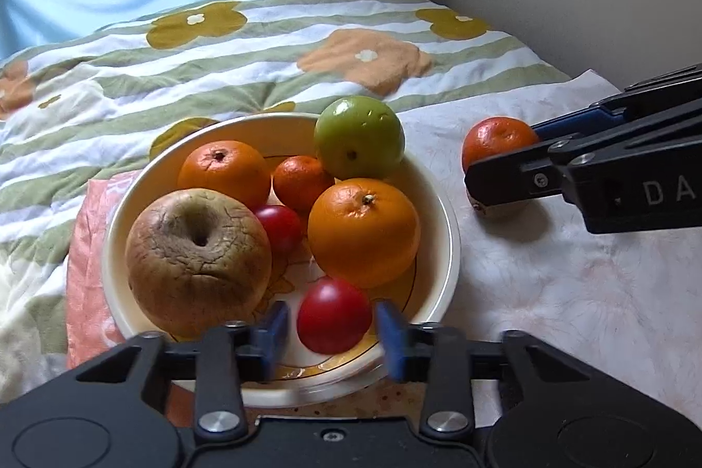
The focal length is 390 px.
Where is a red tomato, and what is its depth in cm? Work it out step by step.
Position in the image: (334, 312)
Edges: (314, 351), (352, 285)
Size in pixels = sqrt((352 - 314)**2 + (351 - 285)**2) = 76 px
Real size ~ 3.0 cm
Distance from the camera = focal length * real size / size in pixels = 390 * 3.0 / 76 = 15.4 cm
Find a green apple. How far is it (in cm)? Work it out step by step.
Position in the image: (360, 138)
Edges: (314, 138), (404, 136)
Size in pixels = sqrt((404 - 314)**2 + (138 - 136)**2) = 90 px
Real size ~ 5.2 cm
Distance from the camera = focal length * real size / size in pixels = 390 * 5.2 / 90 = 22.5 cm
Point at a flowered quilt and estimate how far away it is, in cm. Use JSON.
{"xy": [19, 132], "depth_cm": 60.8}
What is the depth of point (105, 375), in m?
0.074
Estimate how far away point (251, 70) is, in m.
0.725
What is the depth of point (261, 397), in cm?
14.3
